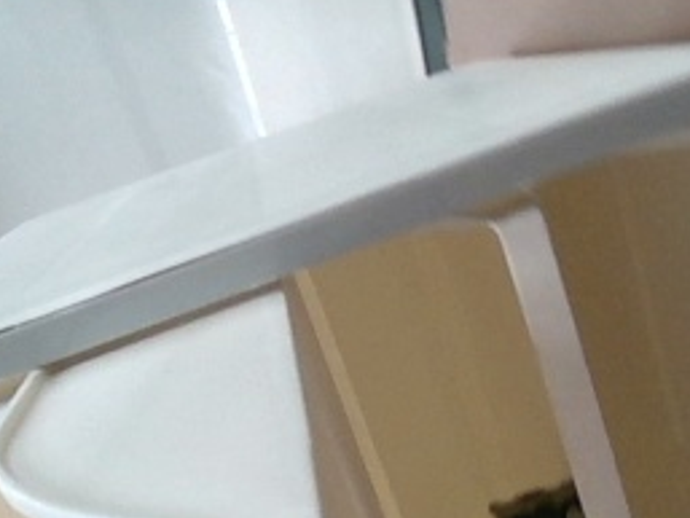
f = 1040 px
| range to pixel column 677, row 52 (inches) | 11.7 |
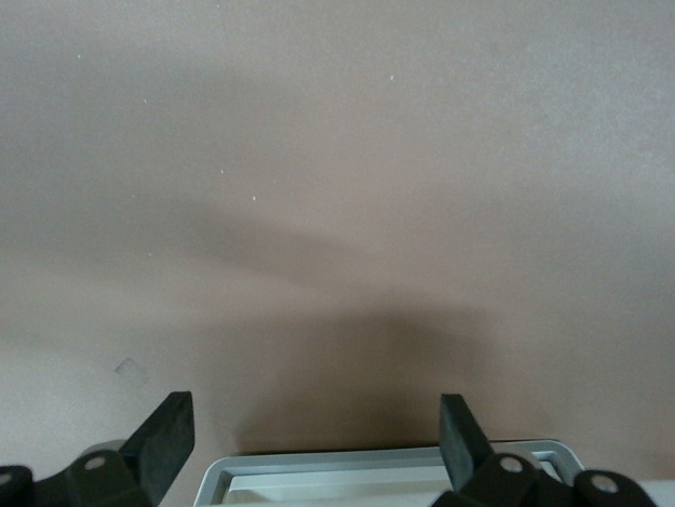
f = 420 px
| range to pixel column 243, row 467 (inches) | 12.9 |
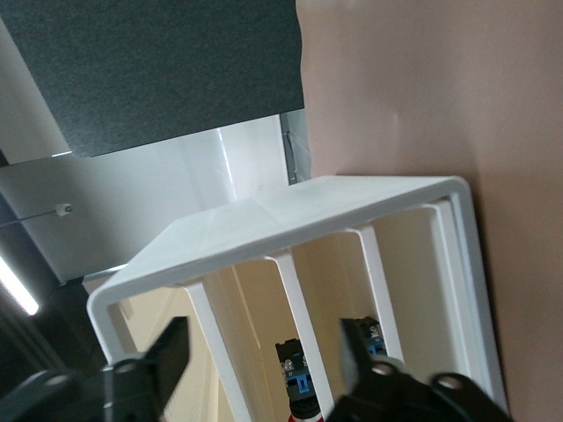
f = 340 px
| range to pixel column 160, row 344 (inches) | 5.1 |
